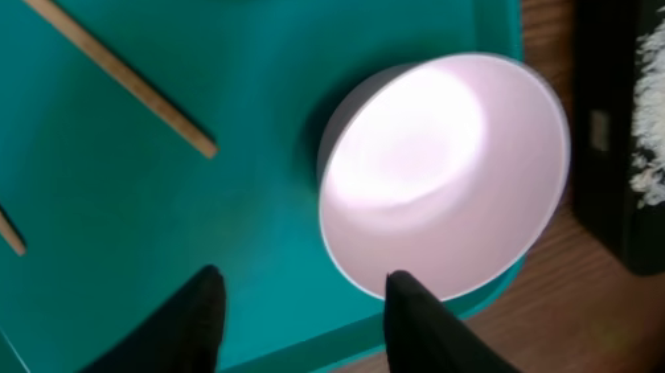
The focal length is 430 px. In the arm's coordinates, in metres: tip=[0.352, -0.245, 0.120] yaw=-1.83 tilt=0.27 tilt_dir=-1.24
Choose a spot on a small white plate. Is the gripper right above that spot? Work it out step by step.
Small white plate: at (444, 173)
Spot straight below the gripper: (248, 130)
Gap right in the image ≈ 0.105 m
Gap up in the image ≈ -0.028 m
Image right, in the arm's axes = (cos(yaw), sin(yaw)) = (cos(-1.83), sin(-1.83)) = (-0.256, -0.967)
Image up, in the arm's axes = (-sin(yaw), cos(yaw)) = (0.967, -0.256)
Move = gap right × image right + gap up × image up = 0.105 × (-0.256, -0.967) + (-0.028) × (0.967, -0.256) = (-0.054, -0.094) m
New position = tip + move = (0.352, -0.245) + (-0.054, -0.094) = (0.298, -0.339) m
Distance to move = √((-0.054)² + (-0.094)²) = 0.108 m
Lined up (within 0.02 m)? 0.108 ≥ 0.02, so no
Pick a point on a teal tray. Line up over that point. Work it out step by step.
Teal tray: at (81, 226)
Spot straight below the gripper: (248, 130)
Gap right in the image ≈ -0.082 m
Gap up in the image ≈ -0.045 m
Image right, in the arm's axes = (cos(yaw), sin(yaw)) = (cos(-1.83), sin(-1.83)) = (-0.256, -0.967)
Image up, in the arm's axes = (-sin(yaw), cos(yaw)) = (0.967, -0.256)
Move = gap right × image right + gap up × image up = -0.082 × (-0.256, -0.967) + (-0.045) × (0.967, -0.256) = (-0.023, 0.091) m
New position = tip + move = (0.352, -0.245) + (-0.023, 0.091) = (0.329, -0.154) m
Distance to move = √((-0.023)² + 0.091²) = 0.094 m
Lined up already (within 0.02 m)? 0.094 ≥ 0.02, so no
